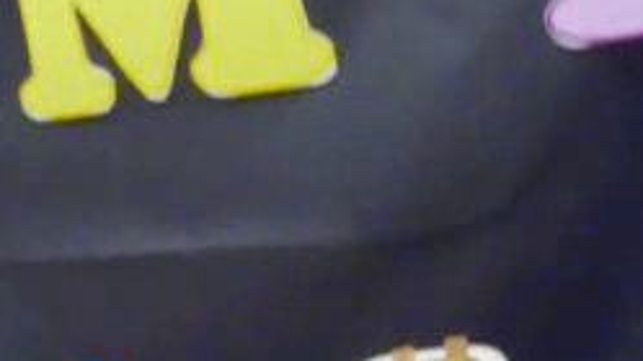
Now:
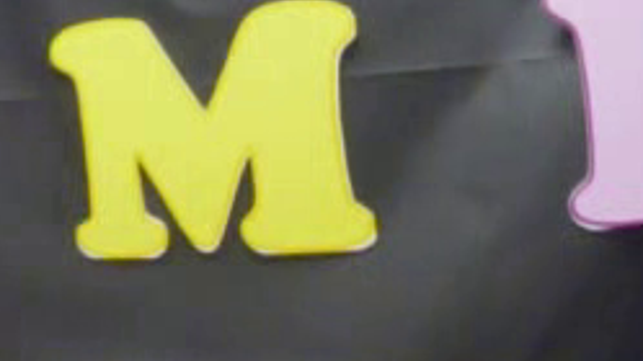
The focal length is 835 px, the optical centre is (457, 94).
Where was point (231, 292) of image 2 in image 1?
[187, 143]
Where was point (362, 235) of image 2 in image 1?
[322, 67]
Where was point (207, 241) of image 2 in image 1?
[157, 88]
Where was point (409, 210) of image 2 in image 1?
[370, 34]
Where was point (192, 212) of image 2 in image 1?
[138, 58]
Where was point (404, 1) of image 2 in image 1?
out of view
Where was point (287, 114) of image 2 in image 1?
out of view
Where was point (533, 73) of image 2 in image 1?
out of view
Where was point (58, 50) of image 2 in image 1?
out of view
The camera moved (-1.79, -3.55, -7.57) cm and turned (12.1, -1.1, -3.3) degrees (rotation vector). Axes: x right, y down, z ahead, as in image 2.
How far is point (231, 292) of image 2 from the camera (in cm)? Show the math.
Same point in image 1: (187, 143)
Lens distortion: too large to triangulate
Depth ≈ 84.6 cm
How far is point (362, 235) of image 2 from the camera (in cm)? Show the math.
Same point in image 1: (322, 67)
Lens distortion: too large to triangulate
Depth ≈ 85.6 cm
